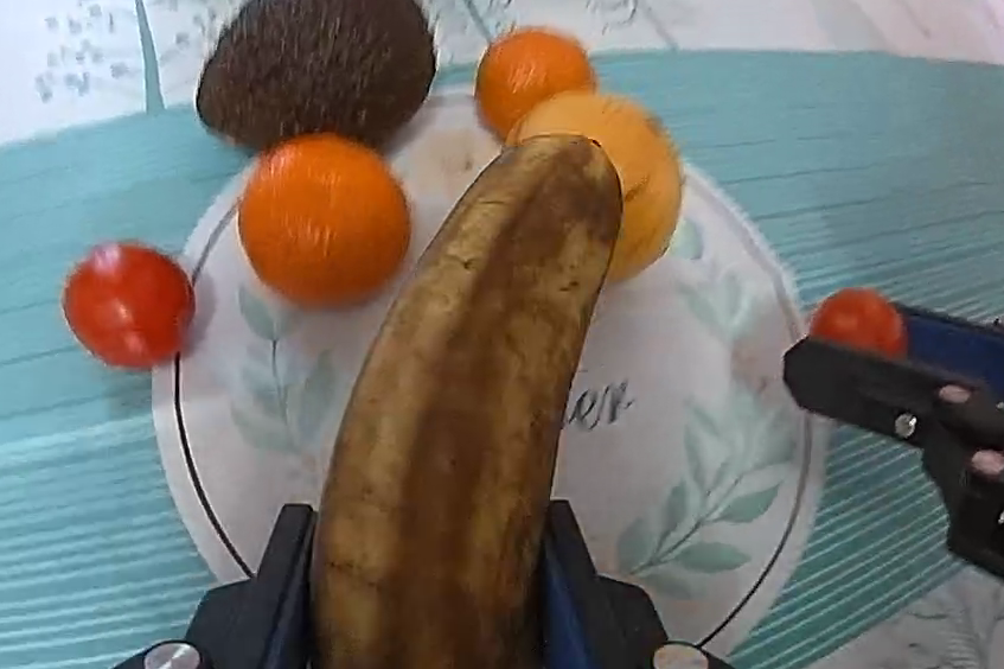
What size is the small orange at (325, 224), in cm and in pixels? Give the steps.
Physical size ≈ 4.6 cm
Endpoints: (291, 139), (356, 302)
Size in the image = √((356 - 291)² + (302 - 139)²) = 175 px
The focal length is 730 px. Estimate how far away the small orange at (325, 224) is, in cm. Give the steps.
Depth = focal length × physical size / size in the image = 730 × 4.6 / 175 = 19.2 cm
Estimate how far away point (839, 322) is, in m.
0.16
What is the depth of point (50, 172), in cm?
21.7
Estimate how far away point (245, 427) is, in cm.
18.7
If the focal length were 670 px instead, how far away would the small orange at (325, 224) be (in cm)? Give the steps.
Depth = focal length × physical size / size in the image = 670 × 4.6 / 175 = 17.6 cm
